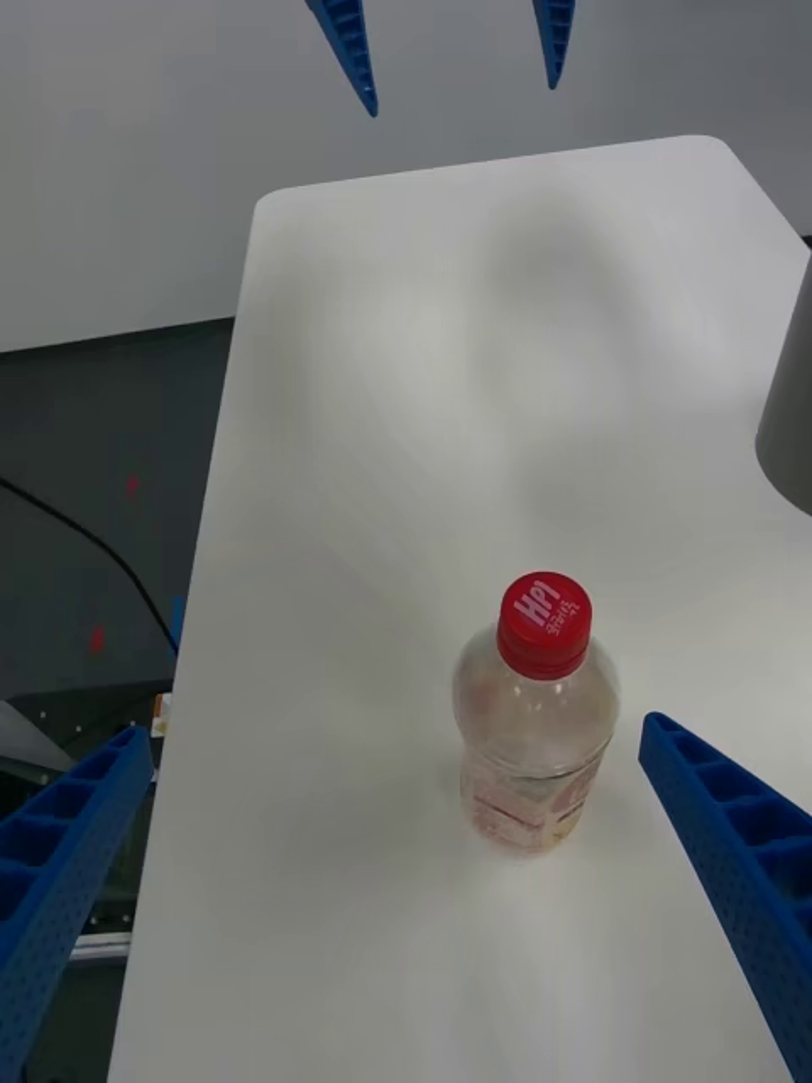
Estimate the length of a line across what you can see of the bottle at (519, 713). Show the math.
Actual span ≈ 6.1 cm
Edge pixels: (455, 713), (616, 713)
Apparent span = 616 − 455 = 161 px
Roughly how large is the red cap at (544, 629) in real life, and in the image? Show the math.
Actual span ≈ 3.6 cm
Edge pixels: (544, 572), (544, 679)
Apparent span = 679 − 572 = 107 px
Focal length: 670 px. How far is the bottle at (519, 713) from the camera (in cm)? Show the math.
Depth = focal length × actual span ÷ apparent span = 670 × 6.1 ÷ 161 = 25.4 cm
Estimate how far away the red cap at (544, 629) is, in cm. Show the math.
Depth = focal length × actual span ÷ apparent span = 670 × 3.6 ÷ 107 = 22.5 cm
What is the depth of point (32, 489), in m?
1.63
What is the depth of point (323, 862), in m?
0.37
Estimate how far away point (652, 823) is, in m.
0.37
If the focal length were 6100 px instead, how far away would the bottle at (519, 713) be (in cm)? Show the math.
Depth = focal length × actual span ÷ apparent span = 6100 × 6.1 ÷ 161 = 231.1 cm
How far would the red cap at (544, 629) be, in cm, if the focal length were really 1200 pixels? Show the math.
Depth = focal length × actual span ÷ apparent span = 1200 × 3.6 ÷ 107 = 40.4 cm
